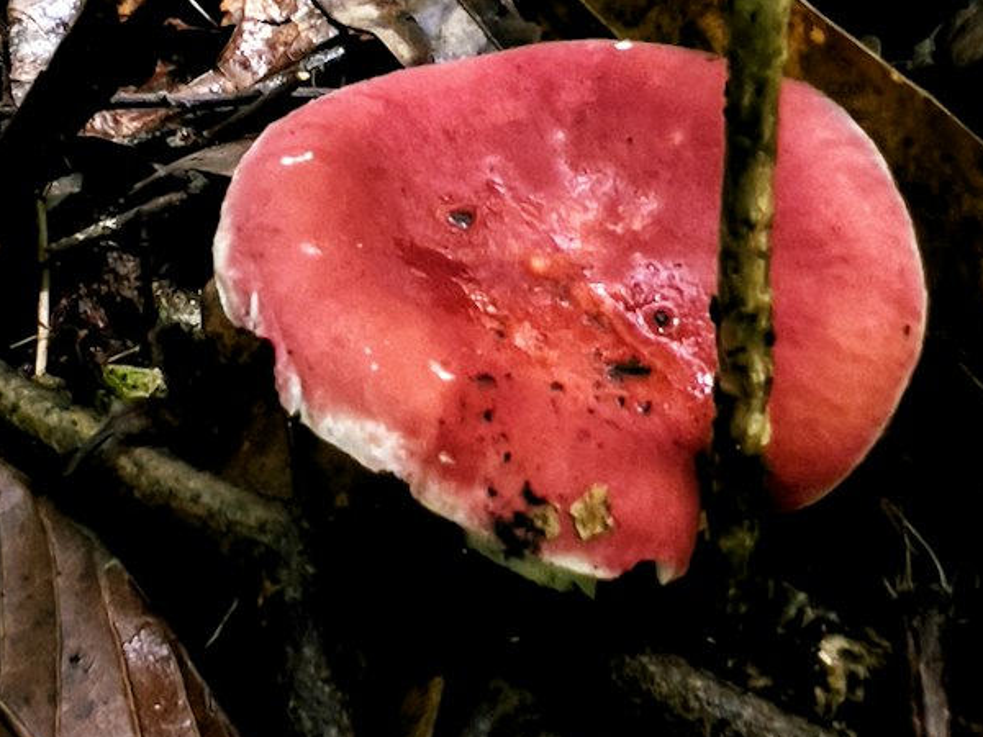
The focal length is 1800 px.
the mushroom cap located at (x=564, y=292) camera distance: 0.207 m.
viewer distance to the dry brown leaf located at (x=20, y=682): 0.191 m.
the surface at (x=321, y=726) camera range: 0.184 m.
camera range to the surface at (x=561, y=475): 0.182 m.
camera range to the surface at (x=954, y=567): 0.207 m.
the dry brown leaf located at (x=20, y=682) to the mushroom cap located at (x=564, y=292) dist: 0.074 m.
